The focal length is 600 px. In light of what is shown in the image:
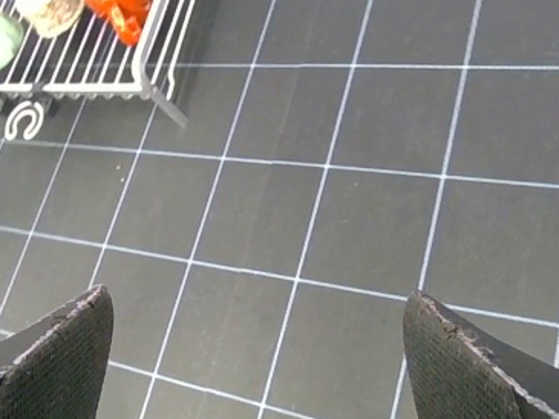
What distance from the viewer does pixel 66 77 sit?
70.2 cm

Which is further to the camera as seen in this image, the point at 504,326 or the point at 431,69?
the point at 431,69

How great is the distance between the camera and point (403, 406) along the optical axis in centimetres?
44.5

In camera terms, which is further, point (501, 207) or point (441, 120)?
point (441, 120)

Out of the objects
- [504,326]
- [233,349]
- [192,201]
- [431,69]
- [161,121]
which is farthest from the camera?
[161,121]

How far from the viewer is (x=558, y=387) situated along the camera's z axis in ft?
0.290

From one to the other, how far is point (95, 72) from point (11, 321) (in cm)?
29.6

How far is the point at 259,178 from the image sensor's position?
1.870ft

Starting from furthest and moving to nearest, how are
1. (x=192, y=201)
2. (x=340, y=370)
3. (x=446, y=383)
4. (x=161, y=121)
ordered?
(x=161, y=121) > (x=192, y=201) > (x=340, y=370) > (x=446, y=383)

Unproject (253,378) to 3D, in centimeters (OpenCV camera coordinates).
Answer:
(-2.2, 14.1, 49.4)

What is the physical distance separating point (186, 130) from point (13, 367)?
1.792 ft

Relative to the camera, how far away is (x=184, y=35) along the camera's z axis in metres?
0.679

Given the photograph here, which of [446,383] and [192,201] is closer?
[446,383]

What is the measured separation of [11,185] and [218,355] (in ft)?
1.139

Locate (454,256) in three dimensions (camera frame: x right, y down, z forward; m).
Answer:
(0.138, 0.037, 0.476)

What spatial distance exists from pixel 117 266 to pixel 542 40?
1.448ft

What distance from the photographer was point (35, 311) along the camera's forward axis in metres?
0.604

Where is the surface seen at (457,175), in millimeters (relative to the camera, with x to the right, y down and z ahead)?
(147, -28, 501)

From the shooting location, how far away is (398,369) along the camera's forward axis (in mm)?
456

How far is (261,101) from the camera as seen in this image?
0.605m

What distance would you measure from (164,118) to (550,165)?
380mm

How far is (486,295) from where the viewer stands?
45.5 cm

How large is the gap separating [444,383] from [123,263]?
0.509 meters
